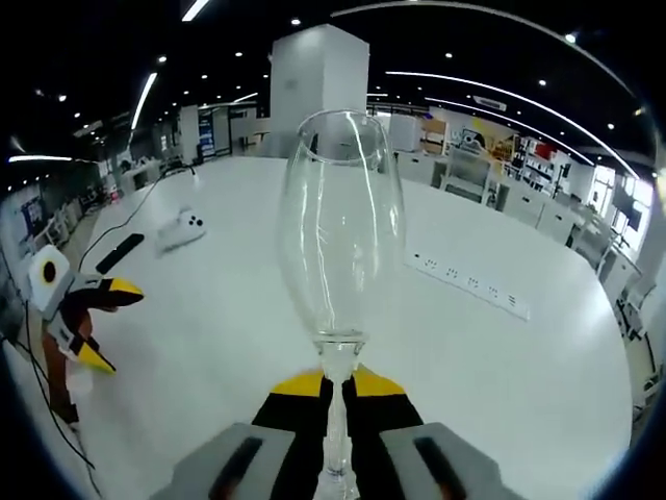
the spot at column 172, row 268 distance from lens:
13.6 inches.
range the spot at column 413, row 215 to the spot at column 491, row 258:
9.6 inches.
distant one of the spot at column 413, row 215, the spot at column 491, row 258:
The spot at column 413, row 215.
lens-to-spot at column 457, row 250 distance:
16.9 inches.
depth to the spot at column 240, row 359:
8.6 inches.
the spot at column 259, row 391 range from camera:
7.5 inches.
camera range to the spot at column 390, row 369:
8.6 inches.
